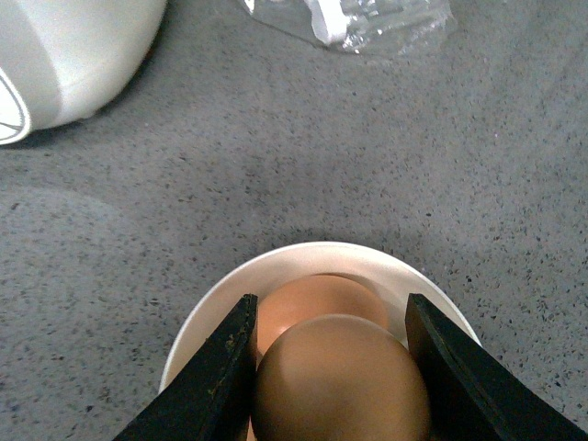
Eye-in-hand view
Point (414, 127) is 0.0 cm above the countertop.
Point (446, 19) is 1.6 cm above the countertop.
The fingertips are 8.6 cm off the countertop.
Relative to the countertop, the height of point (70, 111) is 2.7 cm.
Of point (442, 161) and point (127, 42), point (442, 161) is lower.
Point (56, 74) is 5.4 cm above the countertop.
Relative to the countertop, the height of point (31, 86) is 5.8 cm.
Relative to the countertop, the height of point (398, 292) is 3.9 cm.
